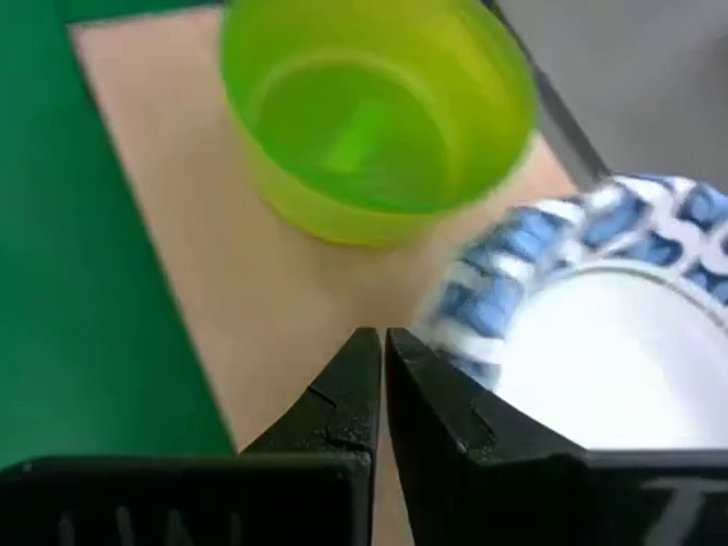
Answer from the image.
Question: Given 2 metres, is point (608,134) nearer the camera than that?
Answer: yes

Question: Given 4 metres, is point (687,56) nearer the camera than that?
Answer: yes

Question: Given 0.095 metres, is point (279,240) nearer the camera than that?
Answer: no

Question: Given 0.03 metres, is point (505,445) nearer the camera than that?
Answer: no

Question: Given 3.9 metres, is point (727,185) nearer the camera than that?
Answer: yes

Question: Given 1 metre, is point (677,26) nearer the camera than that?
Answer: no

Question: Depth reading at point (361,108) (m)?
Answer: 0.21 metres

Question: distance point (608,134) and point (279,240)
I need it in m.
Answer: 1.62 metres

